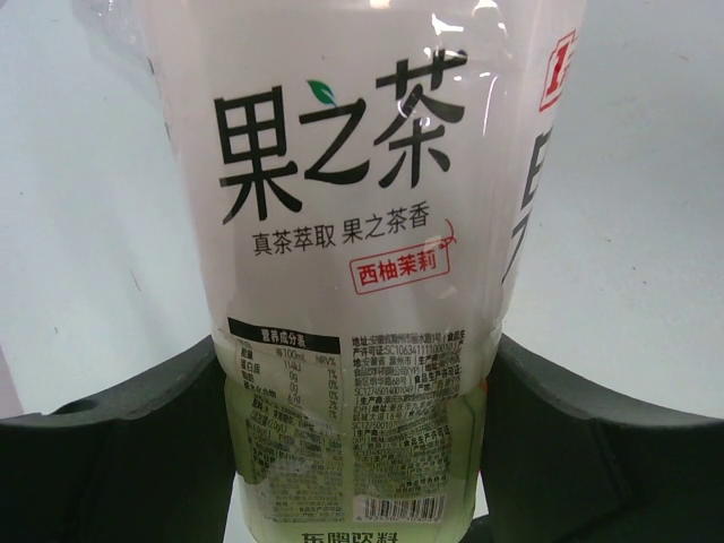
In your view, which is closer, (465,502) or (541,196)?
(465,502)

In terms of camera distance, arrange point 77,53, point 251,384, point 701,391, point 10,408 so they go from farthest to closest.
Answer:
1. point 10,408
2. point 77,53
3. point 701,391
4. point 251,384

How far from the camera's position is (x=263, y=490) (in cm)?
10.1

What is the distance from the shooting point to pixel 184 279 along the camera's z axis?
0.420 meters

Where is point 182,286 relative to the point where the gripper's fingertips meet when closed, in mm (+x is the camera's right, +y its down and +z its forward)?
(-173, -7, 271)

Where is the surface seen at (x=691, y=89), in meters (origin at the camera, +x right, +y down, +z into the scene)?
(0.196, -0.111, 0.263)

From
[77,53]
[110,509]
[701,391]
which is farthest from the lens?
[77,53]

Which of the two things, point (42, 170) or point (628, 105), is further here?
point (42, 170)

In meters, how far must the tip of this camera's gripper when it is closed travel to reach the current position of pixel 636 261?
0.215

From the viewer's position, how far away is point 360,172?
0.221ft

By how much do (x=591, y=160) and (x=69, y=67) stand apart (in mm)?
533

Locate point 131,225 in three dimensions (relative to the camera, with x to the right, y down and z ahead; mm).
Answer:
(-238, -50, 446)

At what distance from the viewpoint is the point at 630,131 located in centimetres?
27.6

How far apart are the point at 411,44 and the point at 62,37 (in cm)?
58.8

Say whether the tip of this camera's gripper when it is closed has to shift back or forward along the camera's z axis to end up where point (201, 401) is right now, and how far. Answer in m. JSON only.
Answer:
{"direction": "back", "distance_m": 0.050}

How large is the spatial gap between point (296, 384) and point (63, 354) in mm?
524

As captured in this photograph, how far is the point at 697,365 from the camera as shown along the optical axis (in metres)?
0.264

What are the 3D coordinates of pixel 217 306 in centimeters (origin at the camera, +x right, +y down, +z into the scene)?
(-2.7, 0.6, 8.2)

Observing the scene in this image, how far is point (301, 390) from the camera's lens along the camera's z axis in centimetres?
8.7

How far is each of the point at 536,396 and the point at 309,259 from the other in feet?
0.169

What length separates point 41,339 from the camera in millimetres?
506

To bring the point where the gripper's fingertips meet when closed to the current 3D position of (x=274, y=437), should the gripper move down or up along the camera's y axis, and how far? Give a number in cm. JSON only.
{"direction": "down", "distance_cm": 1.7}

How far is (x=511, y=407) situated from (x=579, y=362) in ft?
0.712

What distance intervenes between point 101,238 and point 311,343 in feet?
1.549

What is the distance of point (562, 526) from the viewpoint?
0.079 m

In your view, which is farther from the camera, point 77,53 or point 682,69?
point 77,53

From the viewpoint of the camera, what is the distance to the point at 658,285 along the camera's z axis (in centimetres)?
27.1
